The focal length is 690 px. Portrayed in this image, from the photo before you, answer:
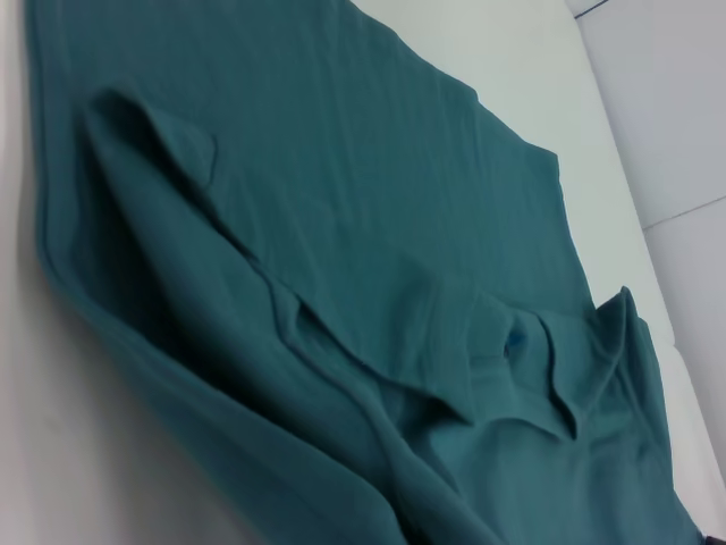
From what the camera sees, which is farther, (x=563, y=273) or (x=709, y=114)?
(x=709, y=114)

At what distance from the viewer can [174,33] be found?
0.943 feet

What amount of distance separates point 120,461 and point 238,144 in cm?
14.4

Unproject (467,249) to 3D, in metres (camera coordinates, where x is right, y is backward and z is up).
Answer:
(0.072, -0.445, 0.018)

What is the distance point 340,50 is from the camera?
0.404 meters

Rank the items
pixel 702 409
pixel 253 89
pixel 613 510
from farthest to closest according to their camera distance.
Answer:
pixel 702 409 → pixel 613 510 → pixel 253 89

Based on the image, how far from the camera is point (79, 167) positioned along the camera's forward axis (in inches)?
8.69

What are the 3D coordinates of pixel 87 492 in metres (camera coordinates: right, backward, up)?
(-0.073, -0.190, -0.059)

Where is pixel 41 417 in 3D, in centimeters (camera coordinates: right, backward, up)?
(-8.4, -18.7, -3.7)

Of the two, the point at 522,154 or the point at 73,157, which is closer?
the point at 73,157

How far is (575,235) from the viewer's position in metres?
0.668

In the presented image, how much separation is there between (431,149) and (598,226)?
1.198 feet

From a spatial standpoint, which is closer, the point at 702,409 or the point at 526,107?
the point at 526,107

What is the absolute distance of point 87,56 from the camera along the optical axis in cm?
24.2

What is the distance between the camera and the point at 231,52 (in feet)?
1.037

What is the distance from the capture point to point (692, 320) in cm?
87.9

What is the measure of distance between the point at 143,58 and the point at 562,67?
2.424ft

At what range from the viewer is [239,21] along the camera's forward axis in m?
0.331

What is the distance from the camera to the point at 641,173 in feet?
3.196

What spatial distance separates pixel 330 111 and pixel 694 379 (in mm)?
685

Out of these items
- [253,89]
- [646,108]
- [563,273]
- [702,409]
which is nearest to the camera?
[253,89]

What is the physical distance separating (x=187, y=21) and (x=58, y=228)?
0.436ft

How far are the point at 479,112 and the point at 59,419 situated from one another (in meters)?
0.438
